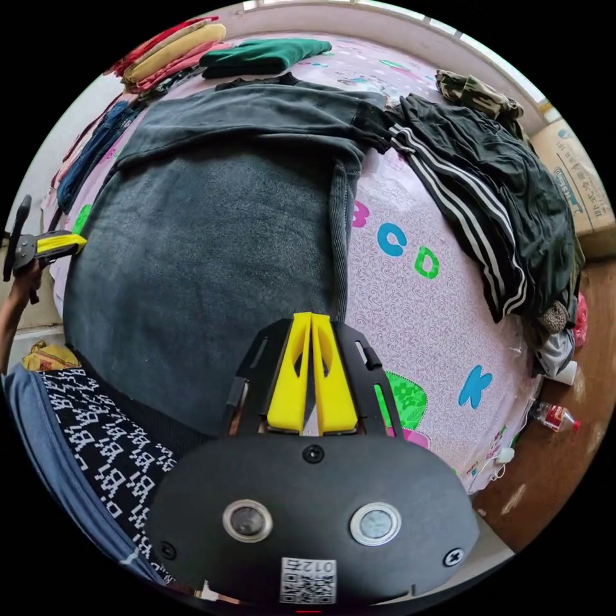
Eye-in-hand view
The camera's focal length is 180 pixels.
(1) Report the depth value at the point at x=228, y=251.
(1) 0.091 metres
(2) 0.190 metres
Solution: 2
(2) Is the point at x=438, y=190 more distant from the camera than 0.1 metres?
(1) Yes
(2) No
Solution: 1
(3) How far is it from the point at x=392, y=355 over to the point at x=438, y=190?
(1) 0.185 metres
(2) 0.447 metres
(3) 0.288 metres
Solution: 3
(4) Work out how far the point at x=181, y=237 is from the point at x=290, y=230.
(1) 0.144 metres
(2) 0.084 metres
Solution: 1
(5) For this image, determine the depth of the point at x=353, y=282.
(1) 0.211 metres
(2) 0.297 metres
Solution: 1
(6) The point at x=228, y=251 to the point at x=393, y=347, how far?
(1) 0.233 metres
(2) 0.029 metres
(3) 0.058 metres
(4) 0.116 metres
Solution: 1
